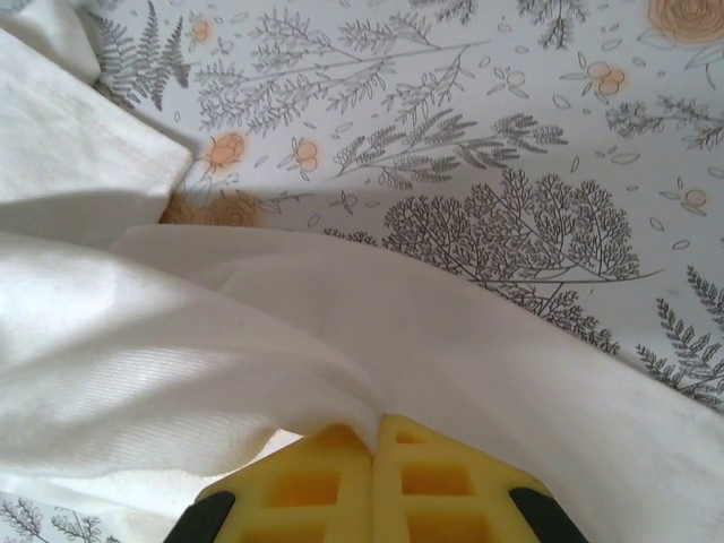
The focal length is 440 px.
Between the floral desk seen at <509, 170> and the cream-white shirt seen at <170, 351>, which is at greater depth?

floral desk

How much is the distance from the surface at <313, 179> to the surface at <312, 106> in metres? Digits only.

0.040

The surface at <594, 385> or the surface at <251, 490>, farther from camera?

surface at <594, 385>

The surface at <312, 106> is how far from the camera in metres? Digits only.

0.228

What's the z-distance of the surface at <221, 138> from the camera in metres? Digits only.

0.234

